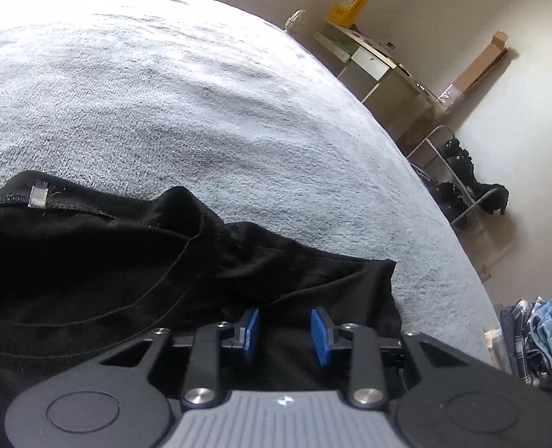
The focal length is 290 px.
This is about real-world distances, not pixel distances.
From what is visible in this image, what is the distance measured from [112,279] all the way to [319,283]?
4.89 inches

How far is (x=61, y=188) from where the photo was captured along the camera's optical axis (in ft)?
0.39

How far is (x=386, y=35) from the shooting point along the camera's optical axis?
1555 mm

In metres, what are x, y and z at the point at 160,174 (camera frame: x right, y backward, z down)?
(-0.076, -0.176, -0.033)

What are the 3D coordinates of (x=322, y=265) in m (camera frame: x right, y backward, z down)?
(0.031, -0.189, 0.028)

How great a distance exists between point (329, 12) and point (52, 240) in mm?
1967

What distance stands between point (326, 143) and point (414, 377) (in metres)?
0.32

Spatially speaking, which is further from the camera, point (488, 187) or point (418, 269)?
point (488, 187)

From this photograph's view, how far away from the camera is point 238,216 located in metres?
0.19

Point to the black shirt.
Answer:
[90,275]

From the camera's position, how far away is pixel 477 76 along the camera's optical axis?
1108mm

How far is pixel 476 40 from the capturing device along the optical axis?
1100mm

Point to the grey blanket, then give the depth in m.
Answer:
(205, 119), 0.240 m

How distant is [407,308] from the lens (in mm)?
225

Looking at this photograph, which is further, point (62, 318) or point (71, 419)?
point (62, 318)

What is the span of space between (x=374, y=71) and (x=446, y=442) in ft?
4.98

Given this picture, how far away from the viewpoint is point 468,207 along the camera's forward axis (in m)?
1.09

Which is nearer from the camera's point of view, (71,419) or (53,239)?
(71,419)

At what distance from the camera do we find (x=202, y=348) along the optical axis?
84 millimetres
